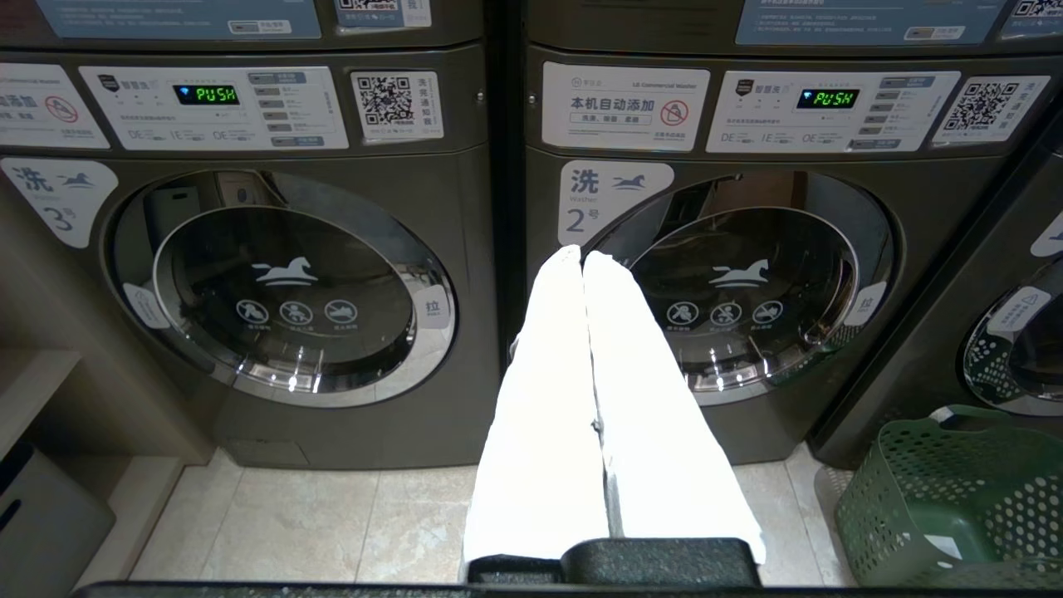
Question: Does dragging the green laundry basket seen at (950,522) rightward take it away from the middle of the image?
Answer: yes

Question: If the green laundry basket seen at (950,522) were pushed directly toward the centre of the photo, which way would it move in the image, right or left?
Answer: left

